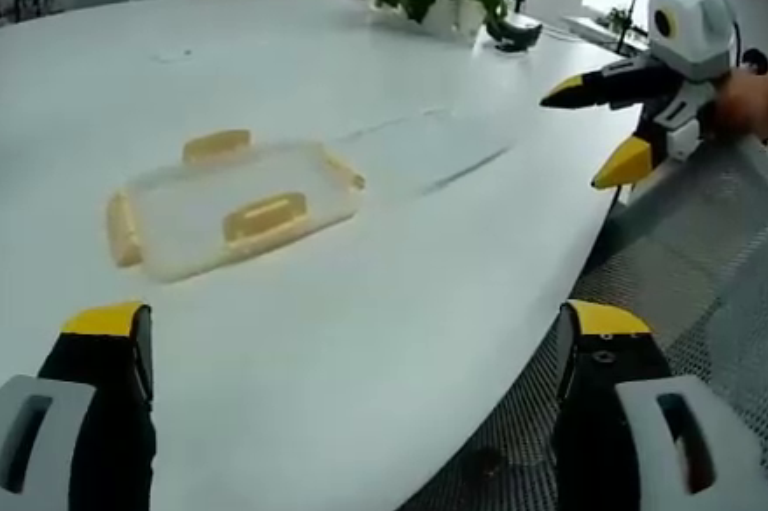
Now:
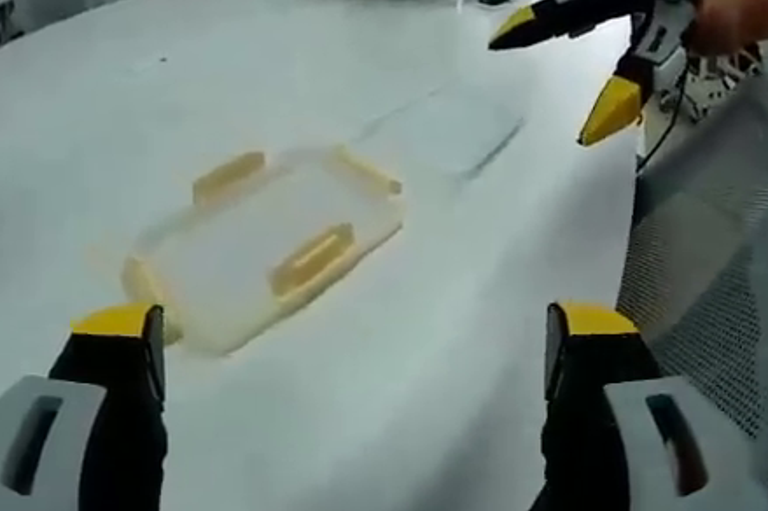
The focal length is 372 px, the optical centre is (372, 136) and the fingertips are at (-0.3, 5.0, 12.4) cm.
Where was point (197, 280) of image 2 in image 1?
[166, 221]
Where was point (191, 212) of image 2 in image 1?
[179, 170]
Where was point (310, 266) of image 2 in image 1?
[259, 221]
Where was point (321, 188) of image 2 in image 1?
[295, 170]
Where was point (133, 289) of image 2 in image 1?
[112, 220]
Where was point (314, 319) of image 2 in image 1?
[254, 269]
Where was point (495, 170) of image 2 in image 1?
[460, 187]
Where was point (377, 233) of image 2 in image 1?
[332, 214]
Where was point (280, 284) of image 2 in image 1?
[231, 230]
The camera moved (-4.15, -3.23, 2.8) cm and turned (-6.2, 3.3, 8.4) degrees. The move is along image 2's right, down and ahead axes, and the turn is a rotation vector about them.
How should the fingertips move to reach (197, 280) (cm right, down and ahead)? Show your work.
Match in image 1: (166, 221)
Lens distortion: large, but it has little effect on this depth
Without the rotation = (166, 221) rotated by (6.2, -3.3, -8.4) degrees = (154, 213)
Parallax in y = 213 − 280 = -67 px
Pixels from centre = 213 − 136 = 77 px
Depth = (focal length × move down − pixels from centre × move ahead) ÷ parallax = (372 × (-3.23) − 77 × 2.8) ÷ (-67) = (-1201.56 − 215.6) ÷ (-67) = -1417.16 ÷ (-67) = 21.2 cm
Right of the camera ≈ -11.6 cm
Down from the camera ≈ 9.5 cm
From the fingertips = (right, down, depth) − fingertips = (-11.6, 9.5, 21.2) − (-0.3, 5.0, 12.4) = (-11.3, 4.5, 8.8) cm
Between the fingers? no
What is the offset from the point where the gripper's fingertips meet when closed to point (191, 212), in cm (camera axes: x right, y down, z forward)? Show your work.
Match in image 1: (179, 170)
Lens distortion: large, but it has little effect on this depth
Without the rotation = (179, 170) rotated by (6.2, -3.3, -8.4) degrees = (157, 160)
Parallax in y = 160 − 212 = -52 px
Pixels from centre = 160 − 136 = 24 px
Depth = (focal length × move down − pixels from centre × move ahead) ÷ parallax = (372 × (-3.23) − 24 × 2.8) ÷ (-52) = (-1201.56 − 67.2) ÷ (-52) = -1268.76 ÷ (-52) = 24.4 cm
Right of the camera ≈ -13.2 cm
Down from the camera ≈ 5.6 cm
From the fingertips = (right, down, depth) − fingertips = (-13.2, 5.6, 24.4) − (-0.3, 5.0, 12.4) = (-12.9, 0.6, 12.0) cm
Between the fingers? no
